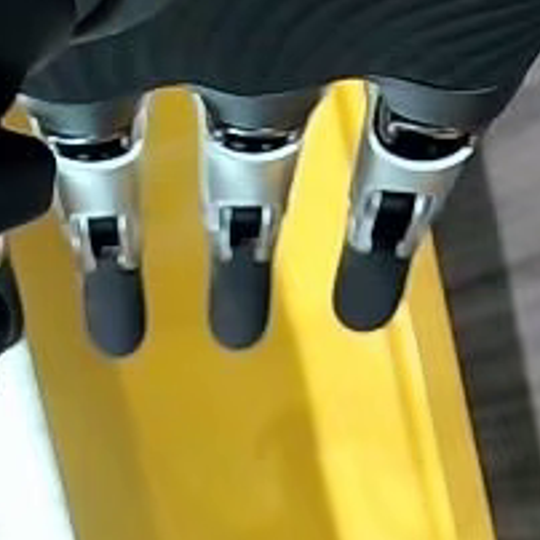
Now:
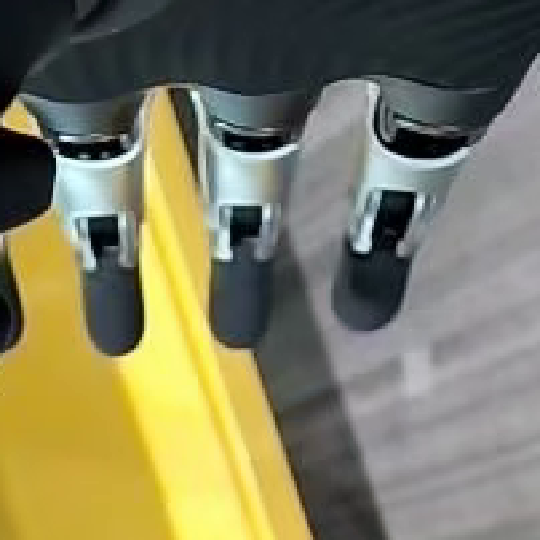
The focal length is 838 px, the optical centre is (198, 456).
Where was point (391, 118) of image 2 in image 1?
on the gripper
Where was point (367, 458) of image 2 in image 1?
[528, 354]
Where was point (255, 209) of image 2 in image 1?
on the gripper
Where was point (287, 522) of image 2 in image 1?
[448, 407]
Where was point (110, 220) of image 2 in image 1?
on the gripper
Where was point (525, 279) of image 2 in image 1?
out of view
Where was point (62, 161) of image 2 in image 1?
on the gripper
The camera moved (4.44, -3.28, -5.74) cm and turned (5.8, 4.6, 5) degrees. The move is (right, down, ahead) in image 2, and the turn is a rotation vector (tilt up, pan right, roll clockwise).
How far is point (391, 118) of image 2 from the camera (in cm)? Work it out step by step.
In image 1: it moves with the camera, so can't triangulate
Depth ≈ 12.7 cm
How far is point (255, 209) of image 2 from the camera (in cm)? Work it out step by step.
In image 1: it moves with the camera, so can't triangulate
Depth ≈ 16.5 cm
